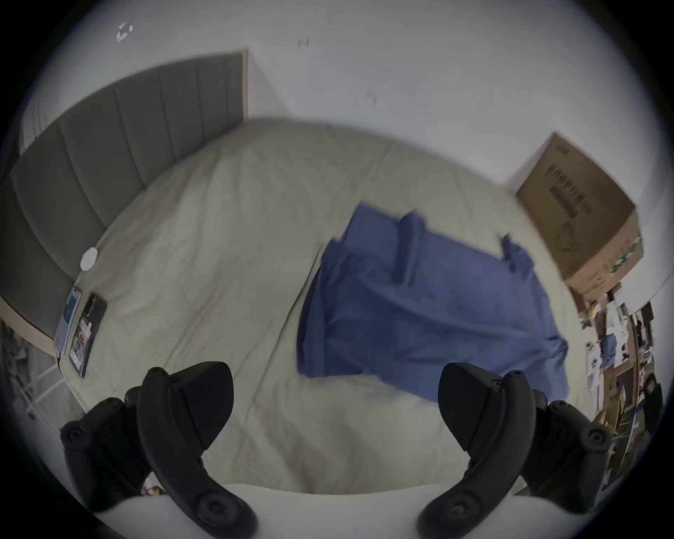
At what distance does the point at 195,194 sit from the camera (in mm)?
340

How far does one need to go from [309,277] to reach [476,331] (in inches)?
11.15

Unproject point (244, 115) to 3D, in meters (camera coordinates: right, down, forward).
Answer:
(-0.444, -0.743, 0.700)

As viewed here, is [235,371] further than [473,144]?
No

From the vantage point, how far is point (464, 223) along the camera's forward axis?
1.400 feet

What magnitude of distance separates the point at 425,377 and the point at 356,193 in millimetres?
365

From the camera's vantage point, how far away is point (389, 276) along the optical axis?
0.969 feet

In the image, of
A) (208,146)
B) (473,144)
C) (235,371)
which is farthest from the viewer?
(473,144)

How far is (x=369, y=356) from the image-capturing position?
0.227 metres

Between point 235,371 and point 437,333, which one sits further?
point 437,333

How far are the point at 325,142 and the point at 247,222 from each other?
42.1 cm

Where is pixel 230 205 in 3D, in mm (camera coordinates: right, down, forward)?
(-205, -125, 333)

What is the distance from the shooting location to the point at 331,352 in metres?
0.223

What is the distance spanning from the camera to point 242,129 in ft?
1.911

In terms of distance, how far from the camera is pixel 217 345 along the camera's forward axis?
204mm

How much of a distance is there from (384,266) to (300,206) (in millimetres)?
190

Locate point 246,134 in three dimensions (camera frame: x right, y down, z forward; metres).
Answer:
(-0.319, -0.476, 0.547)

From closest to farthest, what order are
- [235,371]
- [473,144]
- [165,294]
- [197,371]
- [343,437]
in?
[197,371]
[343,437]
[235,371]
[165,294]
[473,144]

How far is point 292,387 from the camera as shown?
196mm

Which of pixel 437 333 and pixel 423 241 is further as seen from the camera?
pixel 423 241

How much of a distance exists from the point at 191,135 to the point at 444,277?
83.5cm

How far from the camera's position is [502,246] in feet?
1.367

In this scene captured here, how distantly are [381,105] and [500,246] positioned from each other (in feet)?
2.370
